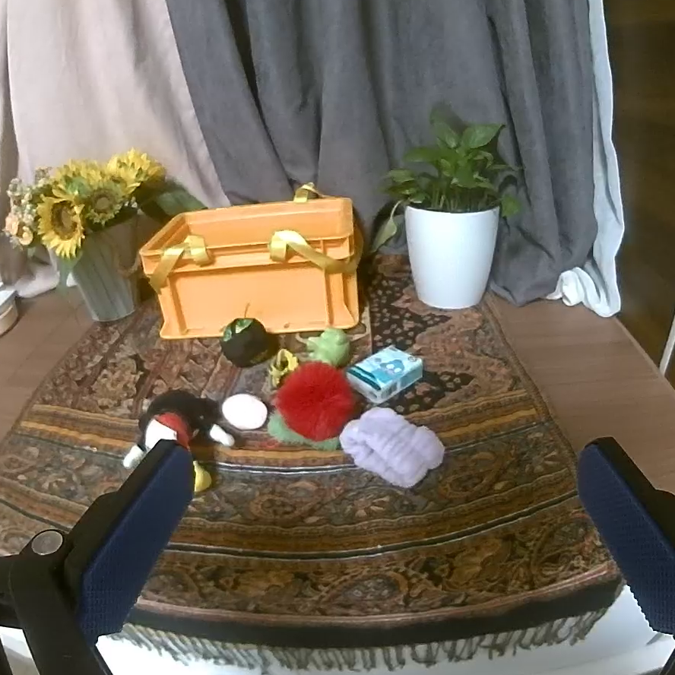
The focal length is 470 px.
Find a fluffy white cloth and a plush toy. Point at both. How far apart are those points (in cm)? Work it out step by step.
Fluffy white cloth: at (380, 442), depth ≈ 41.1 cm
Plush toy: at (317, 400), depth ≈ 45.1 cm
Gap across the image ≈ 6.9 cm
Depth gap = 45.1 - 41.1 = 4.0 cm
Distance = √(gap across the image² + depth gap²) = √(6.9² + 4.0²) = 8.0 cm
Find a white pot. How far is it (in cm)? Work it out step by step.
Position in the image: (448, 246)
Edge pixels: (410, 257), (493, 258)
Size in pixels = √((493 - 410)² + (258 - 257)²) = 83 px
Actual size ≈ 12.2 cm
Distance = focal length × actual size / size in pixels = 470 × 12.2 / 83 = 69.1 cm
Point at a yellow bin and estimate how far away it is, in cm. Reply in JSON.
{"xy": [274, 264], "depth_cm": 60.2}
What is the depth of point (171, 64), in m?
0.709
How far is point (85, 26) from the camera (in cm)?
59.6
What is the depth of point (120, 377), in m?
0.562
